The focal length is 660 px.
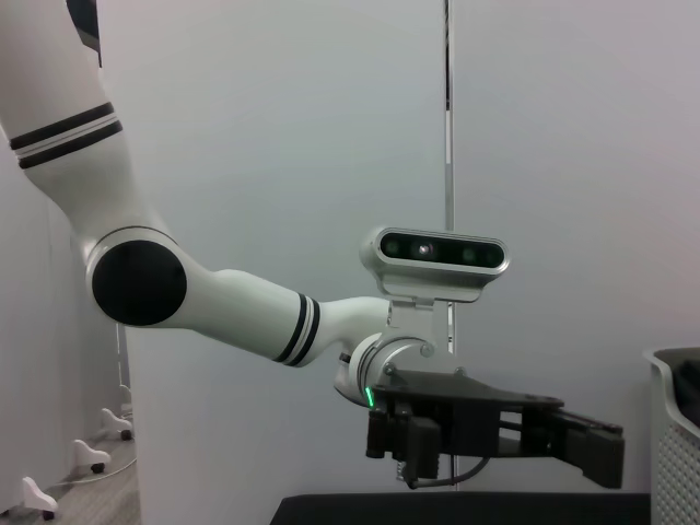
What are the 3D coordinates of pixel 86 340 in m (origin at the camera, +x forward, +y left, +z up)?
(2.701, 1.094, -0.304)

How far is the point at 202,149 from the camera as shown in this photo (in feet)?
2.43

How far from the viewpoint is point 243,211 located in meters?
0.75

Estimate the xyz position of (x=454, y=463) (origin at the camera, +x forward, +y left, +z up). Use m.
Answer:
(0.769, -0.112, -0.228)

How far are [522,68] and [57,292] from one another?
220.5cm

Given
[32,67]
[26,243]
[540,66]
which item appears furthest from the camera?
[26,243]

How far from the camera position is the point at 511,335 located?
2.436 ft

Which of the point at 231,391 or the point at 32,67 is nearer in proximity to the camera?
the point at 32,67

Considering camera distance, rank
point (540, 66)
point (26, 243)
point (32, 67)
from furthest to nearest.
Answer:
1. point (26, 243)
2. point (540, 66)
3. point (32, 67)

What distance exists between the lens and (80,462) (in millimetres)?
2518

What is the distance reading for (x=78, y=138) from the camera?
16.07 inches

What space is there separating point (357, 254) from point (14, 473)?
76.54 inches

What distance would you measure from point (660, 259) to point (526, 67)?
0.829 ft

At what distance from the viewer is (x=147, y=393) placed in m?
0.78

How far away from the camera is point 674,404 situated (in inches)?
22.26

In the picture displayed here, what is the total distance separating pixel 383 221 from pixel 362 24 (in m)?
0.21

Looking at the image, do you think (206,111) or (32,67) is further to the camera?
(206,111)

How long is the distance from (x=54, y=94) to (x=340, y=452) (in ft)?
1.70

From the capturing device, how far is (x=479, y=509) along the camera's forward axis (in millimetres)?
735

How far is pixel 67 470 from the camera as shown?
252.3cm

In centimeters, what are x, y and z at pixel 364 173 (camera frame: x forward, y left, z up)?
(72.8, -0.8, 10.2)

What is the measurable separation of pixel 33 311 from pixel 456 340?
2.00m

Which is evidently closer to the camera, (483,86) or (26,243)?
(483,86)
